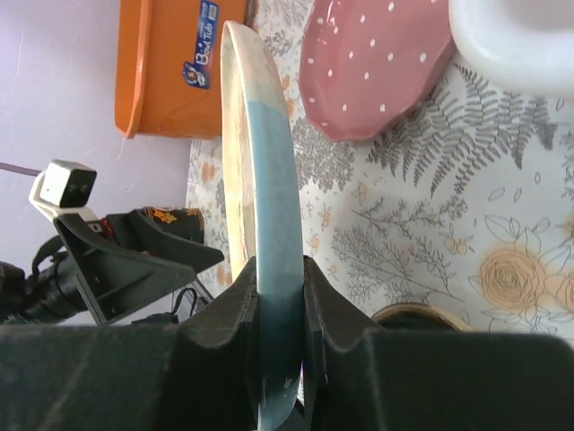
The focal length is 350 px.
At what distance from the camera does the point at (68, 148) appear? 72.3 cm
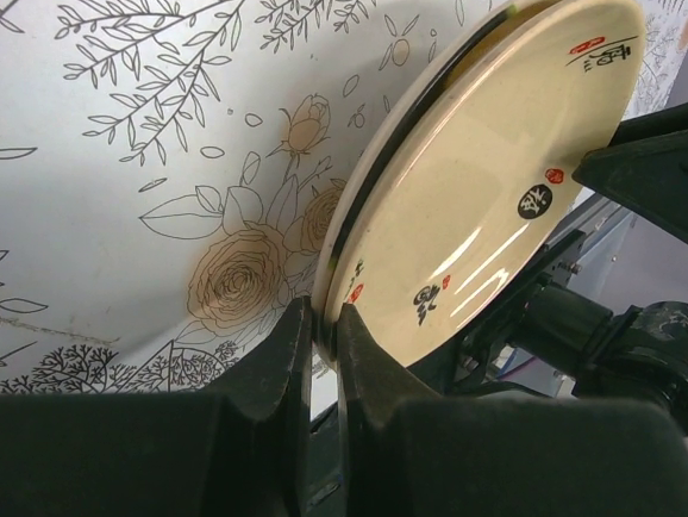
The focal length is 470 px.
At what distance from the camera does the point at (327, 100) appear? 15.0 cm
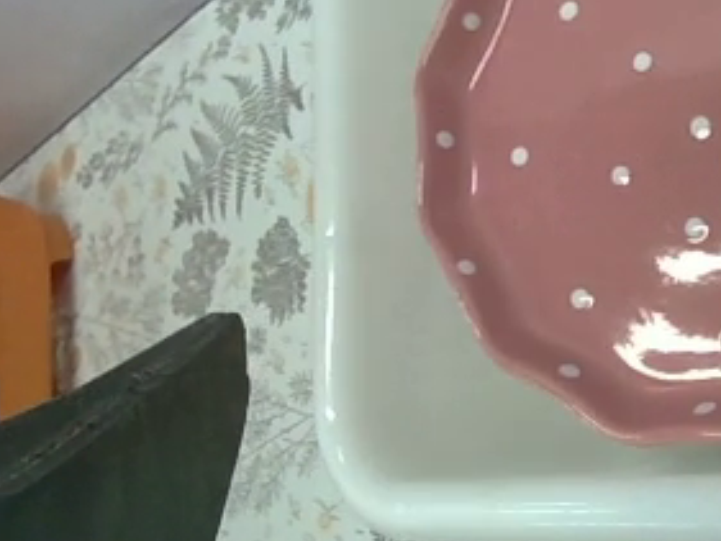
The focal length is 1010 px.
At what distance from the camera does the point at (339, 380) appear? 35.4 cm
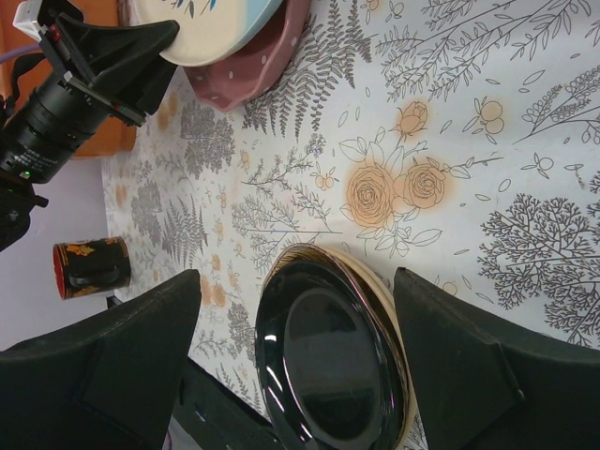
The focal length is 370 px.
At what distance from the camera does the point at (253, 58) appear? 30.2 cm
